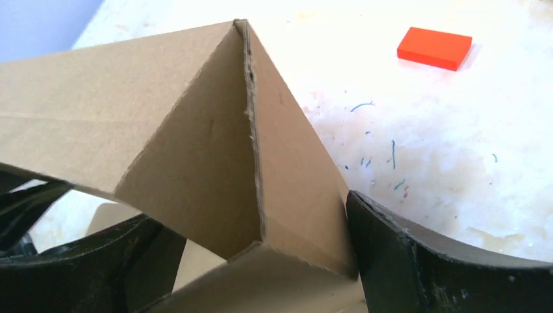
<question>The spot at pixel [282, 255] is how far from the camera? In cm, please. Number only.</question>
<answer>7.5</answer>
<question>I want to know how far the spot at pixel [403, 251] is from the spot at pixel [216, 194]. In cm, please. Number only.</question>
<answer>5.9</answer>
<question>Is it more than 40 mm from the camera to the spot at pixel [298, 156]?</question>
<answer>yes</answer>
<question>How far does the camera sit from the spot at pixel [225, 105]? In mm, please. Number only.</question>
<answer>80</answer>
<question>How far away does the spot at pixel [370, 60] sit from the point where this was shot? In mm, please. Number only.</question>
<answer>267</answer>
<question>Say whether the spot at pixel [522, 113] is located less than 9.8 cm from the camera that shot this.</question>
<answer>no</answer>
